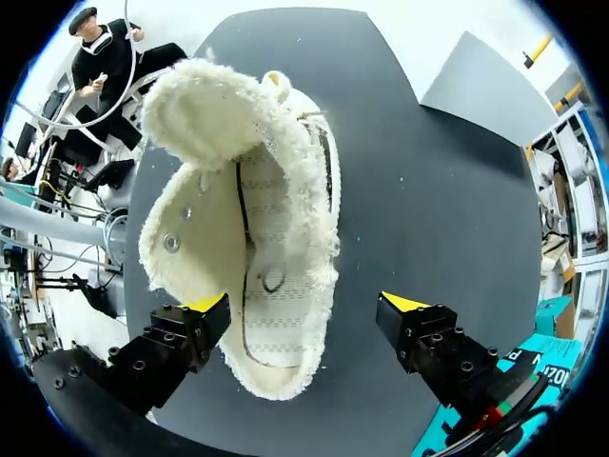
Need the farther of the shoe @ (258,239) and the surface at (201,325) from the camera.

The shoe @ (258,239) is further away.

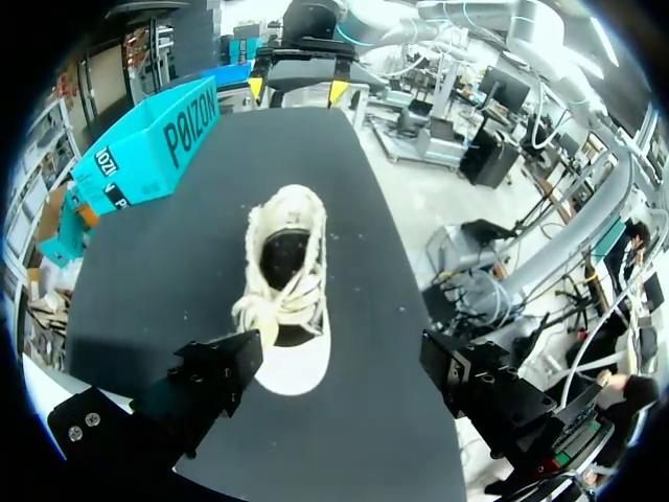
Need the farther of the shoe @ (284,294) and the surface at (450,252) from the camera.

The surface at (450,252) is further away.

